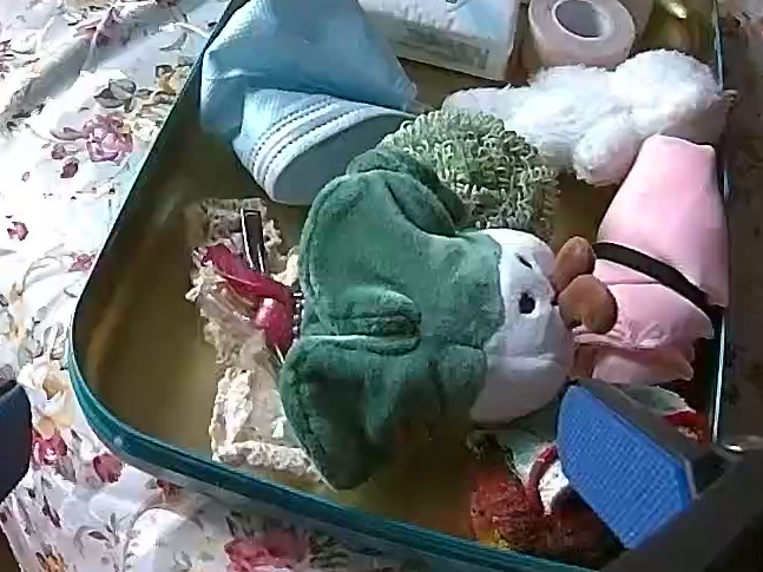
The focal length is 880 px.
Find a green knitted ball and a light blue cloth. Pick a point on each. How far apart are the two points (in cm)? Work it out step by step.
Green knitted ball: pixel (478, 158), depth: about 28.1 cm
Light blue cloth: pixel (290, 76), depth: about 31.0 cm
Gap across the image: about 6.8 cm
Depth gap = 31.0 - 28.1 = 2.9 cm
Distance = sqrt(gap across the image^2 + depth gap^2) = sqrt(6.8^2 + 2.9^2) = 7.4 cm
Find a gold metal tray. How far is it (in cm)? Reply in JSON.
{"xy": [149, 311], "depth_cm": 29.2}
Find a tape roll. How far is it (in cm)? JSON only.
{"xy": [573, 18], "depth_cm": 36.8}
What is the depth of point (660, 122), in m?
0.30
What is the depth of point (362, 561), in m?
0.25
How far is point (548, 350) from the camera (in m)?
0.21
